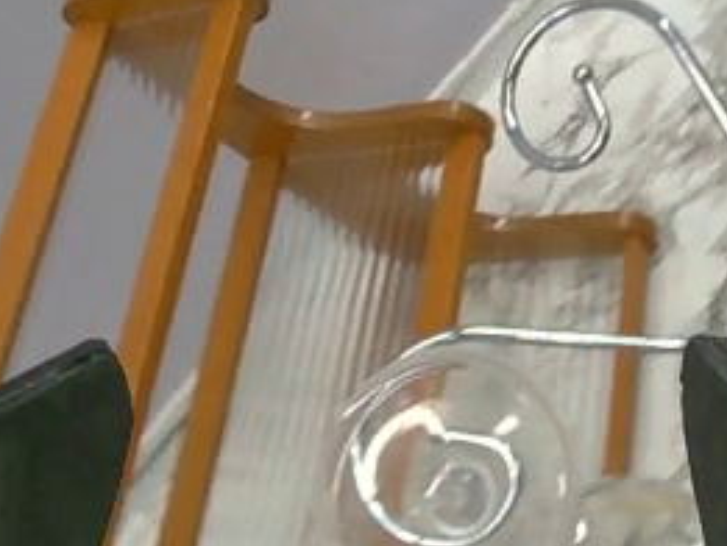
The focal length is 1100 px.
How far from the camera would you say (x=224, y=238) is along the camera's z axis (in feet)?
2.021

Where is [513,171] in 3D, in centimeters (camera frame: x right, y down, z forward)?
(10.0, -6.7, 71.3)

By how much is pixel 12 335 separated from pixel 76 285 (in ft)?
0.104

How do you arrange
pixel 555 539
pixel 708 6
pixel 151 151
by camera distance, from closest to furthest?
pixel 555 539, pixel 151 151, pixel 708 6

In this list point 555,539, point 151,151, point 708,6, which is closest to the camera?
point 555,539

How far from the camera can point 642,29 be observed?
699mm

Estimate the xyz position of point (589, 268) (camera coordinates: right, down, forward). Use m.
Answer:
(0.137, -0.003, 0.653)

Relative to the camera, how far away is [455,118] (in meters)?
0.529

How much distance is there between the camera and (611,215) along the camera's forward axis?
615 millimetres

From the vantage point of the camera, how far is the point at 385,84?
29.72 inches

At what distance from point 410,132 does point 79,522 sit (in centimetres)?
43.6

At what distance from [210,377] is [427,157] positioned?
0.515 feet

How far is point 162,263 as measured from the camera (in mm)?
415

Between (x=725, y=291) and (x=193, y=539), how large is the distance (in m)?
0.313

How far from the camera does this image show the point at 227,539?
1.825 feet

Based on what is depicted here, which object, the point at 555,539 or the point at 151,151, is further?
the point at 151,151

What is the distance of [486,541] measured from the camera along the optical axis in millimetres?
255

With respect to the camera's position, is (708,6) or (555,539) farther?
(708,6)

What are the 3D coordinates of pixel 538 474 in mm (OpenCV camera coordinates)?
(41, 46, 252)

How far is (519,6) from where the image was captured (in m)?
0.770

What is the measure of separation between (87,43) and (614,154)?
333 mm

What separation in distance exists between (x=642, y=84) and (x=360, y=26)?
0.615ft
